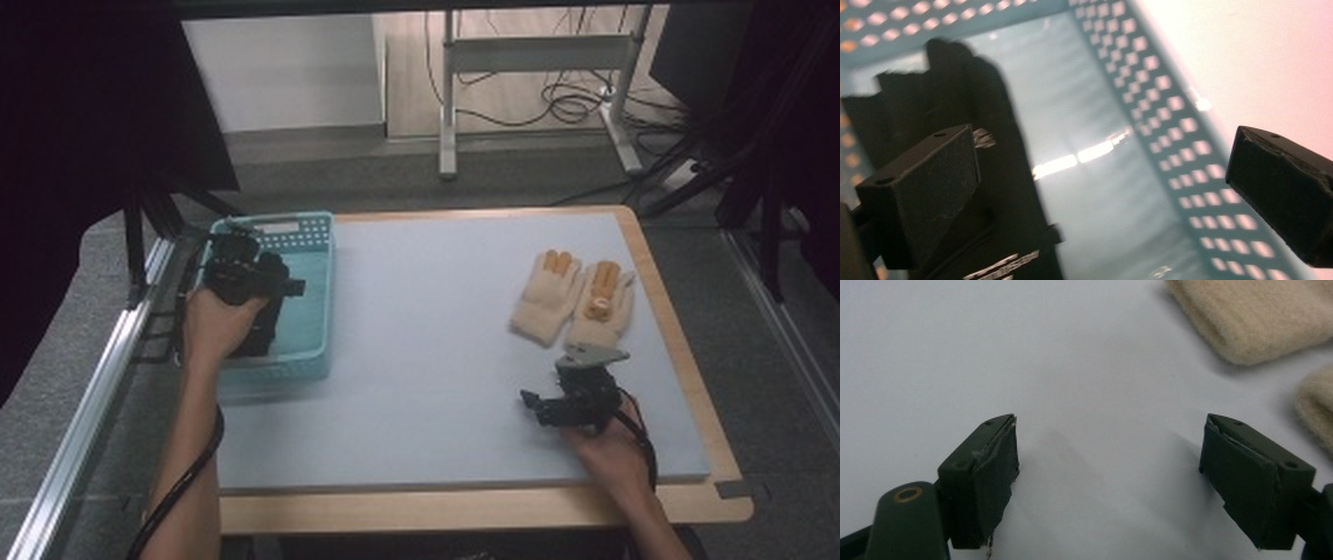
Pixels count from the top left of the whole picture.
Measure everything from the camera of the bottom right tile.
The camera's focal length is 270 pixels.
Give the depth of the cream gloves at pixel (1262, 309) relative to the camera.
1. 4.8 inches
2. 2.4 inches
1.

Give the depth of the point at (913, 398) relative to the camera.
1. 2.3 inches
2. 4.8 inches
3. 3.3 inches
2.

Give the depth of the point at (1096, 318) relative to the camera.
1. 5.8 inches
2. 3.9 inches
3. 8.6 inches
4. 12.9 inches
1.

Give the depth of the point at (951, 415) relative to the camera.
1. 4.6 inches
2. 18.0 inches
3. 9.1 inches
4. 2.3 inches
1.

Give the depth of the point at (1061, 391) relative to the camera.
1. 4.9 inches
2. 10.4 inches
1.

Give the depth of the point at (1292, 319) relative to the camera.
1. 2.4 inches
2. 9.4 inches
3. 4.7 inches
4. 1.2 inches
3.

